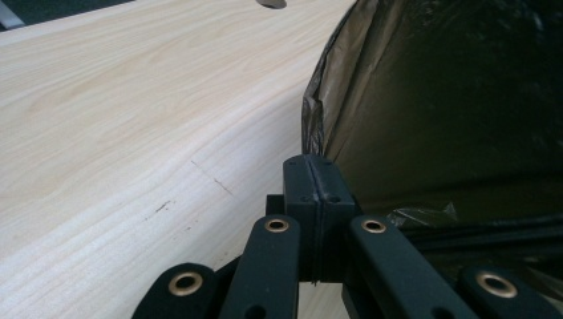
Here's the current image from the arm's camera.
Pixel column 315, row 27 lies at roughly 42.0 cm from the camera.
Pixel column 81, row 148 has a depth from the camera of 22.7 cm.
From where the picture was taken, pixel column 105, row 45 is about 30.4 cm away.
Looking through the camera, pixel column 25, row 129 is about 22.7 cm away.
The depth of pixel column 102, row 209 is 20.1 cm.
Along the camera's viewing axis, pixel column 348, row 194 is 8.7 cm out.
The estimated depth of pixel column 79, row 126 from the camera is 23.8 cm.
